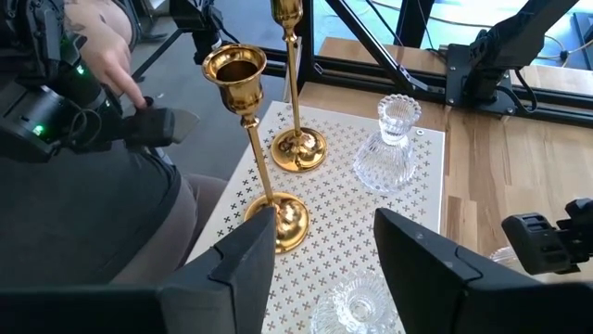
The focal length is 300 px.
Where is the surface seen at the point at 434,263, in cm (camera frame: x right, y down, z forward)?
(3.0, 2.2, 6.8)

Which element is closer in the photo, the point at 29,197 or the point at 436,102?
the point at 29,197

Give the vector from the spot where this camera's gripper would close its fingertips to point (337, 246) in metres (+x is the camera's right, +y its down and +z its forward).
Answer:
(0.025, 0.058, 0.186)

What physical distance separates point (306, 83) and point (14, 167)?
538 mm

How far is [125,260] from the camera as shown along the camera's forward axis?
0.533 meters

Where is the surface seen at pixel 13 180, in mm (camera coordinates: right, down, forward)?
(-444, 18, 455)

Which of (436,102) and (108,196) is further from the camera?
(436,102)

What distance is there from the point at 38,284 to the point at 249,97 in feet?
1.771

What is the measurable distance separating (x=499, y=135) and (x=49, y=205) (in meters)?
0.801

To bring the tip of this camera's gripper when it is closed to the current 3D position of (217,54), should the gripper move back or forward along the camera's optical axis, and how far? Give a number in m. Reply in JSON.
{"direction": "forward", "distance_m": 0.049}

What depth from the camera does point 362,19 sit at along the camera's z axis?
0.727 m

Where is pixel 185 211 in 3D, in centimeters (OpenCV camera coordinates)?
(-25.0, 9.1, 64.2)

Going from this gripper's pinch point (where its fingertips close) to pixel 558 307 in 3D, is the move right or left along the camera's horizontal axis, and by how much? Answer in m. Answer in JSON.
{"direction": "right", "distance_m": 0.024}

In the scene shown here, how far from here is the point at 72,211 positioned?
0.499 meters

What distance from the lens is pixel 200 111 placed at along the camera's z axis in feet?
5.537

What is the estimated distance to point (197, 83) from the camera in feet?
6.028

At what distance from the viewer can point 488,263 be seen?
66mm

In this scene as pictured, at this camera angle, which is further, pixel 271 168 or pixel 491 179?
pixel 491 179

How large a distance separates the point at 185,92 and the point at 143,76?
14.78 inches

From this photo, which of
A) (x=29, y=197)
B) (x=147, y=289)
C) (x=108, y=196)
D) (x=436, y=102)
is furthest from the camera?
(x=436, y=102)

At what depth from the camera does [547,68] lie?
0.652m

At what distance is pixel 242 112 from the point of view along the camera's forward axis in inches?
6.88

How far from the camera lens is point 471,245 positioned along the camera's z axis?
44.6 centimetres

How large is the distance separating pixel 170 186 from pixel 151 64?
1.682 m

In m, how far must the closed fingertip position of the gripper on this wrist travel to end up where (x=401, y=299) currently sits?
0.036

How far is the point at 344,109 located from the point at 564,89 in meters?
0.455

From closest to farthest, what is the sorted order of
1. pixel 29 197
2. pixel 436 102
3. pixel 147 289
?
pixel 147 289 → pixel 29 197 → pixel 436 102
